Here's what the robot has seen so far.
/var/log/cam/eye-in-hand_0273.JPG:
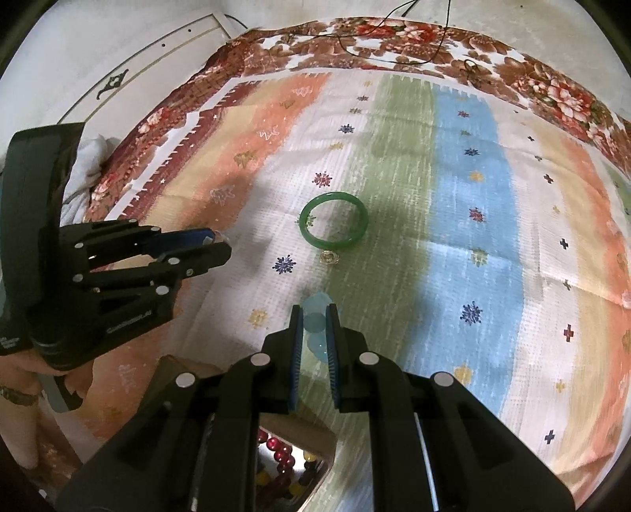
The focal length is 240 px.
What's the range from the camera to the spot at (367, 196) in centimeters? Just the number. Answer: 26.8
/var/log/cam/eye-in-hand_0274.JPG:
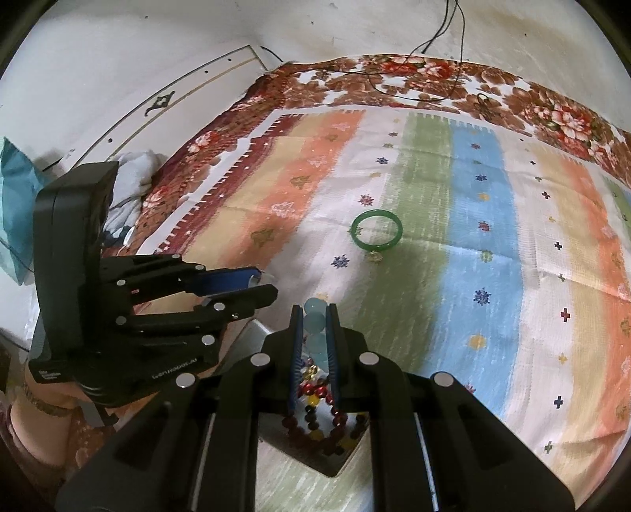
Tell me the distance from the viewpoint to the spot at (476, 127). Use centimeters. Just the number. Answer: 43.7
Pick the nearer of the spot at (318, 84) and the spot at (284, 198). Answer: spot at (284, 198)
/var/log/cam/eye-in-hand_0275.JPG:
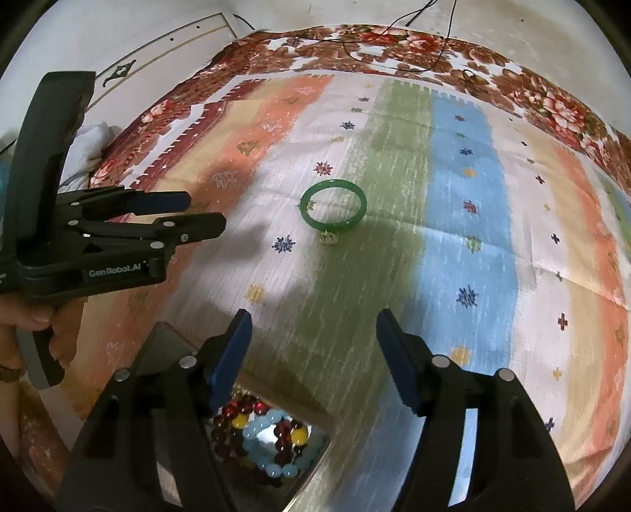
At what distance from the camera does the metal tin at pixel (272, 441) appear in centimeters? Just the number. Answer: 14.9
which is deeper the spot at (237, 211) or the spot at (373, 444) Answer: spot at (237, 211)
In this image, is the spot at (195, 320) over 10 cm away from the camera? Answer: Yes.
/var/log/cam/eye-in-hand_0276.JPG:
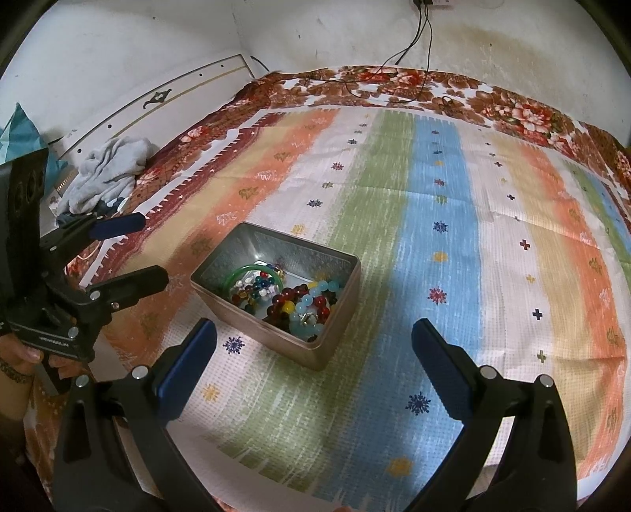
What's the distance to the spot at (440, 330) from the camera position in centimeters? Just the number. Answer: 21.6
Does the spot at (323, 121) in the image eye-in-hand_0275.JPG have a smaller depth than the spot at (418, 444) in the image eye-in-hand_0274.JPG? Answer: No.
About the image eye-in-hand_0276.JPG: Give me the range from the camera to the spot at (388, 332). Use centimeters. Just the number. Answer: 22.6
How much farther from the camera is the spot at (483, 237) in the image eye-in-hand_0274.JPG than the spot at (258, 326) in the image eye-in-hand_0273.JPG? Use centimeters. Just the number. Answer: 6.6
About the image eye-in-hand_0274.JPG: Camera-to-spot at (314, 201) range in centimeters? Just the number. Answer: 39.8
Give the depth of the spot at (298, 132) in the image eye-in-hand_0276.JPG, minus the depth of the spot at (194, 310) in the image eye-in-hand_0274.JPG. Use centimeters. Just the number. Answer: 44.1
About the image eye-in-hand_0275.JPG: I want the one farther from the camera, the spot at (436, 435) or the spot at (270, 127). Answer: spot at (270, 127)
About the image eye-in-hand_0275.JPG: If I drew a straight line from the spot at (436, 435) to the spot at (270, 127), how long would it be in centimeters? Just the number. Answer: 42.6
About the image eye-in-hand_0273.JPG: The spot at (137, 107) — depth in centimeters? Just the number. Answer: 54.1
